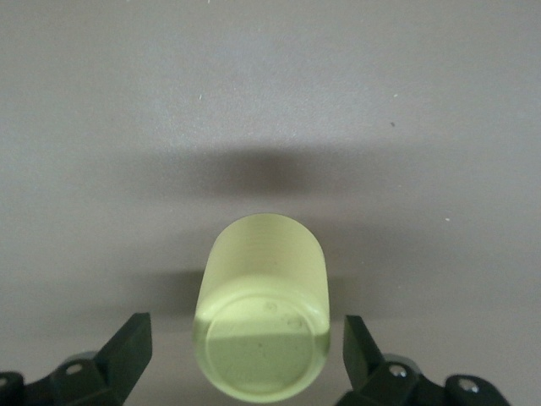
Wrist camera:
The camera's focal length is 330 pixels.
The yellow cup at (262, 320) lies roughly 4 cm from the fingertips.
